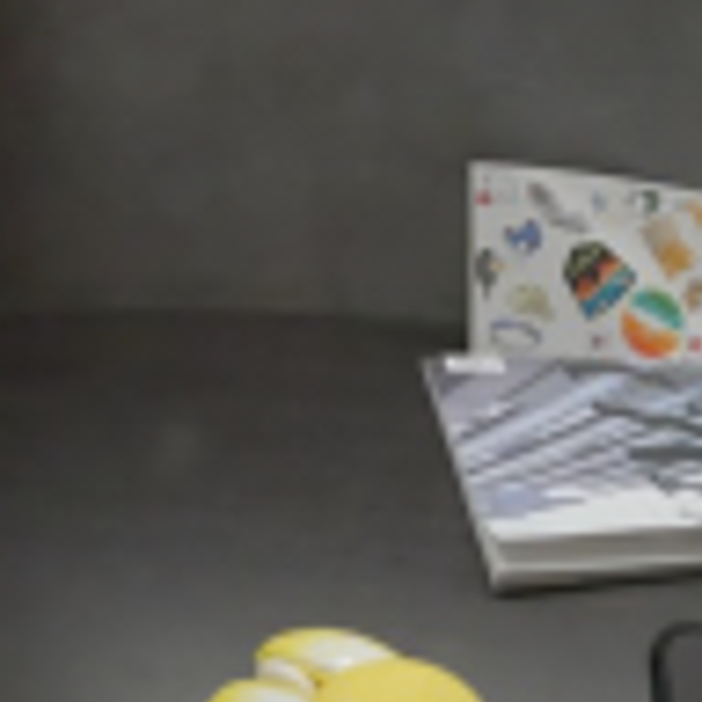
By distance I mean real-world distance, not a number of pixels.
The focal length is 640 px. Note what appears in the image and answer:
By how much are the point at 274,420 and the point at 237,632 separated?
18.3 centimetres

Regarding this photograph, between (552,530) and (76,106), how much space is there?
599mm

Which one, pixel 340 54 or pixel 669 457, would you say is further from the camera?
pixel 340 54

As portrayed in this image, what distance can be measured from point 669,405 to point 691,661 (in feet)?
0.74

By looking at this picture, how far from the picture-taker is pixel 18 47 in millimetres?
577

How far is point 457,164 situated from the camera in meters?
0.53

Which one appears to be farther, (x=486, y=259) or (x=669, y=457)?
(x=486, y=259)

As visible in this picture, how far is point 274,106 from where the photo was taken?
54.5 centimetres

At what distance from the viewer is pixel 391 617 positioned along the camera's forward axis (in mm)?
244

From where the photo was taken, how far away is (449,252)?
552 mm

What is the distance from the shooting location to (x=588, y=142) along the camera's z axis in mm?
487

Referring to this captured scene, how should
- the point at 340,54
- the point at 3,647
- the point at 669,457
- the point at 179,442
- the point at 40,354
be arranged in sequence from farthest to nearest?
the point at 40,354
the point at 340,54
the point at 179,442
the point at 669,457
the point at 3,647

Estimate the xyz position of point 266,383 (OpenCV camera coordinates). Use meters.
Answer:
(-0.060, 0.022, 0.461)

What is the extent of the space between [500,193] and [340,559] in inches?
12.47

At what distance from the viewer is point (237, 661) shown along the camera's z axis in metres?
0.22

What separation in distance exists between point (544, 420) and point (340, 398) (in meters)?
0.14

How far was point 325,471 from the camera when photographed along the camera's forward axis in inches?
13.77

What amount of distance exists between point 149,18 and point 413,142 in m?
0.29

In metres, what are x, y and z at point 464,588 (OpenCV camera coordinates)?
(0.050, 0.101, 0.260)

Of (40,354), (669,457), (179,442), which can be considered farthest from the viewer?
(40,354)

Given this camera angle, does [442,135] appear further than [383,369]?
Yes

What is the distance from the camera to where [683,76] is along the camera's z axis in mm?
442

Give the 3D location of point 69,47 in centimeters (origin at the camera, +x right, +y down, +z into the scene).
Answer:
(-28.5, -33.7, 56.6)
